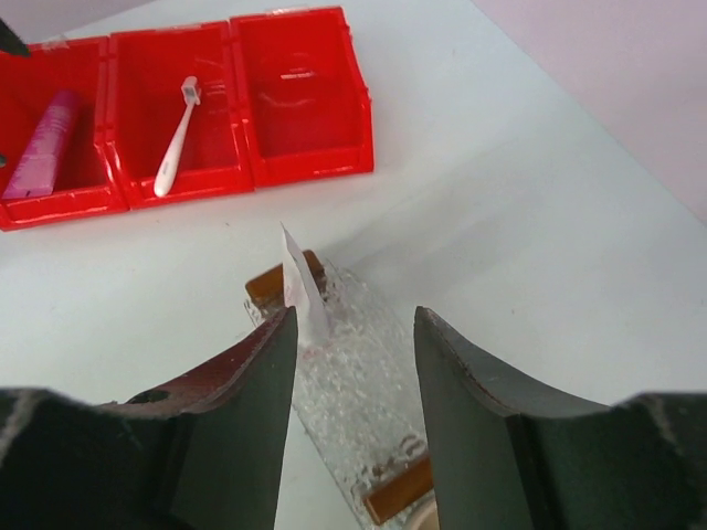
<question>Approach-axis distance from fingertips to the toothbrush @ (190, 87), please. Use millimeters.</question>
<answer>373 mm.</answer>
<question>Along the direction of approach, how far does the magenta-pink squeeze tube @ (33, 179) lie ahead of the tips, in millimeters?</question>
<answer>242 mm.</answer>
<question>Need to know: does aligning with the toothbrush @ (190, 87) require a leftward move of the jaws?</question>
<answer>Yes.</answer>
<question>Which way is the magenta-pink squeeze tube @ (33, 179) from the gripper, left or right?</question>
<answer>Left.</answer>
